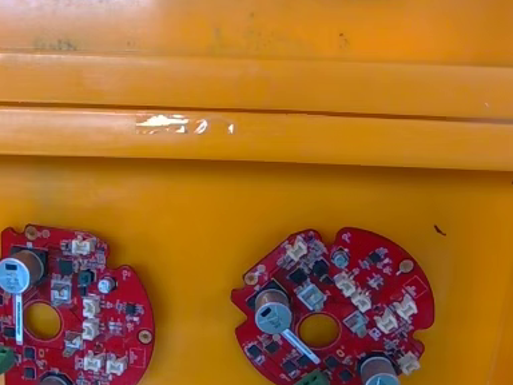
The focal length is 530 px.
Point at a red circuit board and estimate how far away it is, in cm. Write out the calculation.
Pixel: (377, 272)
Opposite edges: (246, 354), (421, 269)
Size in pixels = √((421 − 246)² + (354 − 269)²) = 195 px
Actual size ≈ 9.1 cm
Distance = focal length × actual size ÷ size in pixels = 530 × 9.1 ÷ 195 = 24.7 cm
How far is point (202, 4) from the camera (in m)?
0.21
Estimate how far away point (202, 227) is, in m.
0.24
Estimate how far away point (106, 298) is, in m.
0.24
